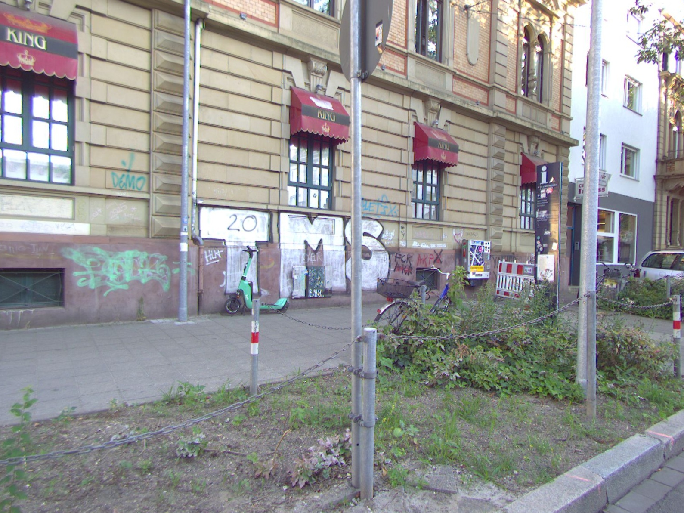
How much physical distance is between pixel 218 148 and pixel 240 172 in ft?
1.84

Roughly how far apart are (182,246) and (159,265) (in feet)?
1.73

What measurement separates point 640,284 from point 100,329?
12620mm

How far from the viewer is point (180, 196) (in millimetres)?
6914

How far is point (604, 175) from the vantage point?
580 inches

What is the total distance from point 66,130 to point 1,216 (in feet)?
4.92

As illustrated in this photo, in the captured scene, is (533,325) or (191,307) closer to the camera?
(533,325)

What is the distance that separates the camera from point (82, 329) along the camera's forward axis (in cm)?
581

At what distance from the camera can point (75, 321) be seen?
6.25m

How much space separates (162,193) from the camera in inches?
278

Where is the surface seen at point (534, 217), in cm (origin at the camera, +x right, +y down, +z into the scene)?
(321, -62, 706)

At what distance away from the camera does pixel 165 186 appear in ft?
23.2

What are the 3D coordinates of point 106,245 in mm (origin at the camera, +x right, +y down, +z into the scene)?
(-3648, -163, 6591)

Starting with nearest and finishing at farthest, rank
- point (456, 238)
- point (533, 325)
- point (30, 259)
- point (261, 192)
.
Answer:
1. point (533, 325)
2. point (30, 259)
3. point (261, 192)
4. point (456, 238)

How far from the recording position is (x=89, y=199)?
6.57 meters

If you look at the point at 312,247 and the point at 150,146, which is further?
the point at 312,247

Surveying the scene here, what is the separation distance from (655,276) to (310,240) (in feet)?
30.8

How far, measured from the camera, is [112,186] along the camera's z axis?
263 inches

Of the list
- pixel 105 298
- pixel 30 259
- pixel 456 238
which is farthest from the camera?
pixel 456 238

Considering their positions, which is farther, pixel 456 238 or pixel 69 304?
pixel 456 238

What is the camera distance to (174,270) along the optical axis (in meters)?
7.15

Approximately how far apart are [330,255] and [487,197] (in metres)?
5.81

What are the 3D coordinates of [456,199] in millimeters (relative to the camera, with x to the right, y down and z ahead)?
(3184, -1505, 11714)
